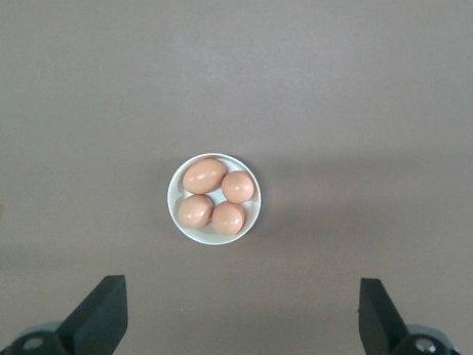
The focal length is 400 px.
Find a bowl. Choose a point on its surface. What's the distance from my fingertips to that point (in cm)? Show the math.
Where the fingertips would meet: pixel (247, 286), depth ≈ 16.4 cm
Bowl: pixel (205, 235), depth ≈ 51.4 cm
Forward = object depth − fingertip depth = 51.4 − 16.4 = 35.0 cm
Right of the fingertips ≈ -7.7 cm
Down from the fingertips ≈ 6.1 cm
Distance = √(forward² + right² + down²) = √(35.0² + (-7.7)² + 6.1²) = 36.4 cm
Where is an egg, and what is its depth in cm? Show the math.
Position in the image: (203, 176)
Edges: (189, 191), (219, 161)
Size in pixels = √((219 − 189)² + (191 − 161)²) = 42 px
Physical size ≈ 5.4 cm
Depth = focal length × physical size ÷ size in pixels = 400 × 5.4 ÷ 42 = 51.4 cm
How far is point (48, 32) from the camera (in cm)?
53.4
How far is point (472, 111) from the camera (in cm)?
53.6
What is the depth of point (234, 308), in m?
0.563
